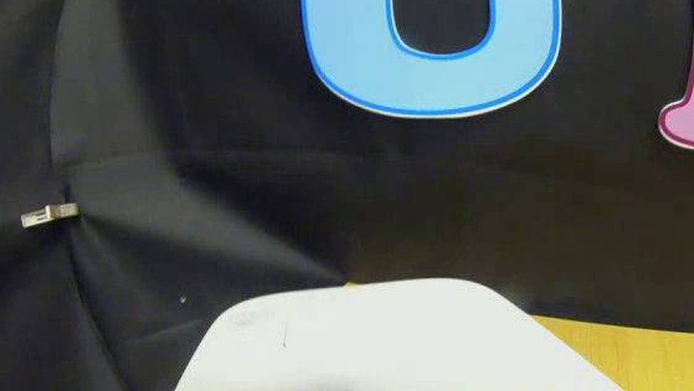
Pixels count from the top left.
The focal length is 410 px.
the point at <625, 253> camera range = 398 millimeters
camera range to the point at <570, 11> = 307 millimeters
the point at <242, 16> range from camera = 468 millimeters
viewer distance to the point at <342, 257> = 614 millimeters
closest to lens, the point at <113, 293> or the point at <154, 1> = the point at <154, 1>
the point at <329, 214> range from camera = 576 millimeters
